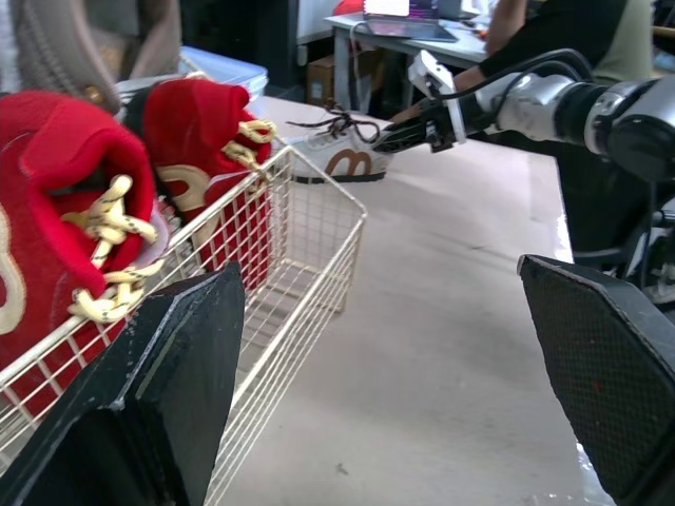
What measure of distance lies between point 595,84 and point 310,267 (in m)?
0.307

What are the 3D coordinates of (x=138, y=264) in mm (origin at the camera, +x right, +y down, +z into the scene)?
(-86, 5, 175)

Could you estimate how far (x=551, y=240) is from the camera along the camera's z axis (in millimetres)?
491

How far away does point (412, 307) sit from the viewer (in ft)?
1.261

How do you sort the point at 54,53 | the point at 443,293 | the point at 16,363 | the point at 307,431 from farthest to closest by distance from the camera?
1. the point at 443,293
2. the point at 307,431
3. the point at 54,53
4. the point at 16,363

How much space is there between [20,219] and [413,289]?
0.321m

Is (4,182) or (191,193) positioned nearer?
(4,182)

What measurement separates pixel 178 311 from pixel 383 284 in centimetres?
34.2

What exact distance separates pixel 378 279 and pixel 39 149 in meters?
0.306

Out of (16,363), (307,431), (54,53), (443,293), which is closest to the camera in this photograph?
(16,363)

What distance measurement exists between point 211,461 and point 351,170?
1.589ft

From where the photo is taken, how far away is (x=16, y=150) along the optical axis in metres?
0.146

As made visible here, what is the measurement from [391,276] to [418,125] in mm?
184

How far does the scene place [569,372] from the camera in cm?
8.1

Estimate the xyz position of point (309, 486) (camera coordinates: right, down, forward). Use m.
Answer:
(-0.019, 0.144, 0.253)

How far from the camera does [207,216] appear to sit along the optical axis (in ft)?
0.745

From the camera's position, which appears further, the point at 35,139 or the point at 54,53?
the point at 54,53

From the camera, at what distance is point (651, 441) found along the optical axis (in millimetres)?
60

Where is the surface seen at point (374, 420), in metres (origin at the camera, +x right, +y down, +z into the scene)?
(0.024, 0.118, 0.292)

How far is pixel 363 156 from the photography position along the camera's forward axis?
1.730 feet

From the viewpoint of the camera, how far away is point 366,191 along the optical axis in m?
0.536

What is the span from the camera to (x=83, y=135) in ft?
0.505

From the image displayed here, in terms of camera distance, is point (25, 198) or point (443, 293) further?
point (443, 293)
